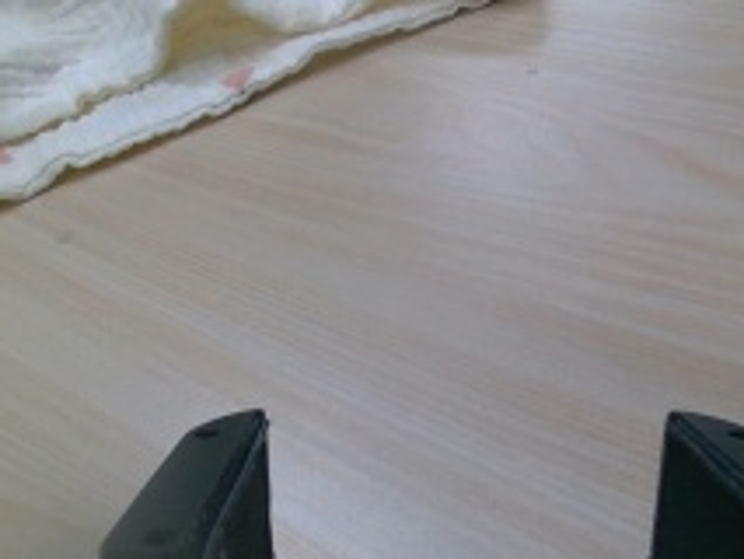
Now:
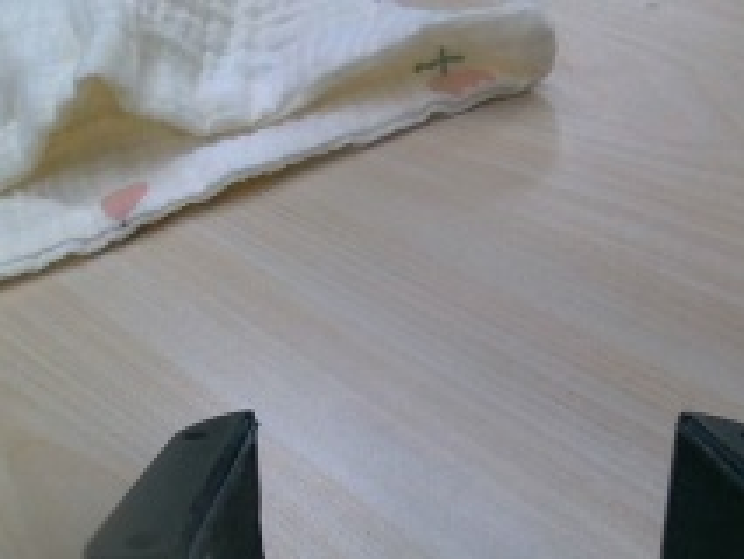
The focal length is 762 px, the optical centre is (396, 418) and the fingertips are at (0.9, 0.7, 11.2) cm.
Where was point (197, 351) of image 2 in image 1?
[133, 404]
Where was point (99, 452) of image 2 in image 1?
[51, 504]
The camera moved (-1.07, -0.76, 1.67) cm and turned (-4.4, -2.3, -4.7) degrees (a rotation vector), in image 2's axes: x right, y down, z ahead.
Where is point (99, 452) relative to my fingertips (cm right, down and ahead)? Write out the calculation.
In image 1: (51, 504)
Lens distortion: small
With the camera's turn undone = (51, 504) rotated by (4.4, 2.3, 4.7) degrees = (85, 418)
Shift in y = 418 − 452 = -34 px
Pixels from centre = 418 − 418 = 0 px
Depth = (focal length × move down − pixels from centre × move ahead) / shift = (762 × (-0.76) − 0 × 1.67) / (-34) = (-579.12 − 0) / (-34) = -579.12 / (-34) = 17.0 cm
Right of the camera = (x − centre x) × depth / focal length = (99 − 396) × 17.0 / 762 = -6.6 cm
Down from the camera = (y − centre y) × depth / focal length = (452 − 418) × 17.0 / 762 = 0.8 cm
Offset = (right, down, depth) − fingertips = (-6.6, 0.8, 17.0) − (0.9, 0.7, 11.2) = (-7.5, 0.1, 5.8) cm
If I closed now, would that point be between the fingertips? no
